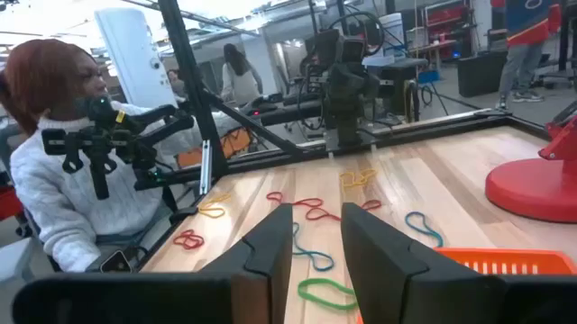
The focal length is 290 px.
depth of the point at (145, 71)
3.53 metres

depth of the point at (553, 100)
3.13 metres

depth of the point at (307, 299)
0.33 metres

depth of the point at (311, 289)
0.34 metres

